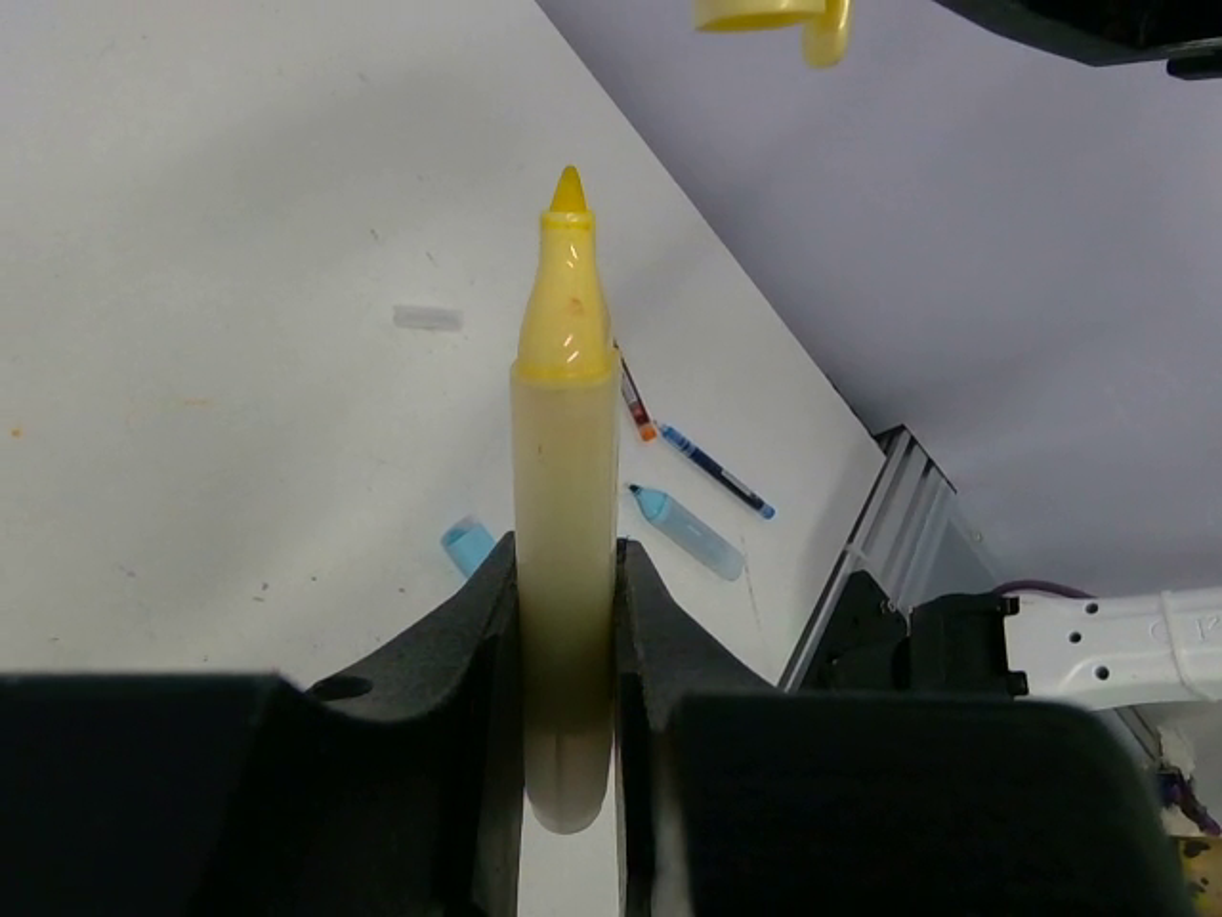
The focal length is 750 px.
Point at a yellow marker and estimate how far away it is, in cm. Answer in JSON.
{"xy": [566, 371], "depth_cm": 9.7}
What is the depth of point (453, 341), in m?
0.459
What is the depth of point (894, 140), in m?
0.580
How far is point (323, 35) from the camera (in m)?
0.476
